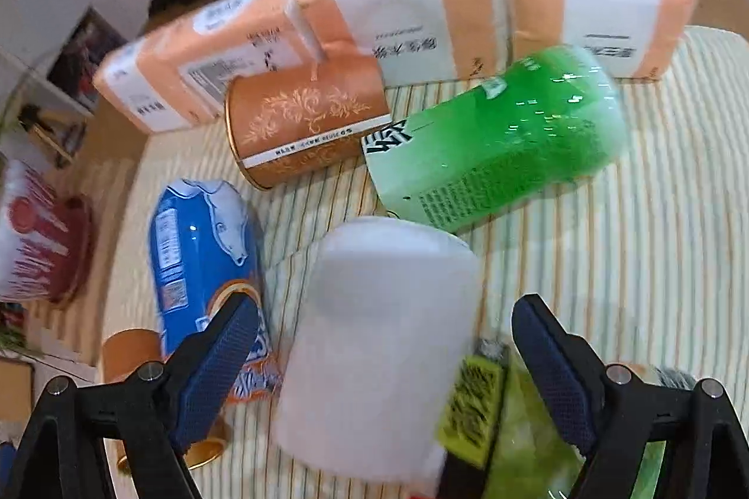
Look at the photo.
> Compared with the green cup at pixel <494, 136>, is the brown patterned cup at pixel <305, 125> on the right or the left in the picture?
Left.
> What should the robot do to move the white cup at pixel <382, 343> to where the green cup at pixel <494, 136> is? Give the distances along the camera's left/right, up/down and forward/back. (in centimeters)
Right: 4.7 cm, up: 7.4 cm and forward: 2.9 cm.
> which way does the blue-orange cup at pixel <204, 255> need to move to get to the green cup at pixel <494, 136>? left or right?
Right.
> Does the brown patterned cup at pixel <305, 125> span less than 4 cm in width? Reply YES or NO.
NO.
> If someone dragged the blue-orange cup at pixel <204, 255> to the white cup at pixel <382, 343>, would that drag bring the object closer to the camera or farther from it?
Closer.
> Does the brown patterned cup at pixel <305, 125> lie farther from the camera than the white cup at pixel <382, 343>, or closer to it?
Farther.
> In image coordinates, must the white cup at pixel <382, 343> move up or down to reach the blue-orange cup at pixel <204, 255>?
Up.
